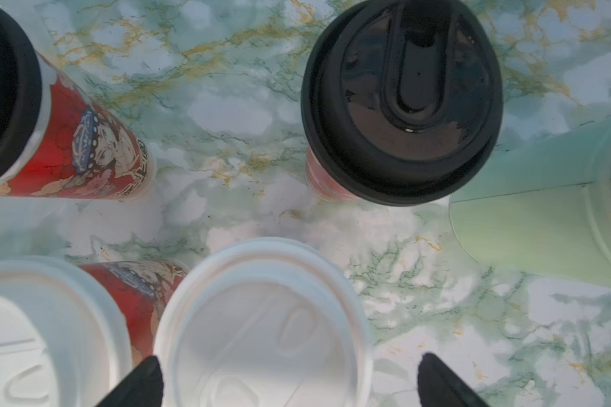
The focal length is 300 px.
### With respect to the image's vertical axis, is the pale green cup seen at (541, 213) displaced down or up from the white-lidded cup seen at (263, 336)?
Up

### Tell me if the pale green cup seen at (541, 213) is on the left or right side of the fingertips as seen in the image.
Right

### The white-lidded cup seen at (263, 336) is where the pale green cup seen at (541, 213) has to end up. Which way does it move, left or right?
Left

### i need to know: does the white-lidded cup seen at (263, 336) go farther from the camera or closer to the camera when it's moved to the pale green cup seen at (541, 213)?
Farther

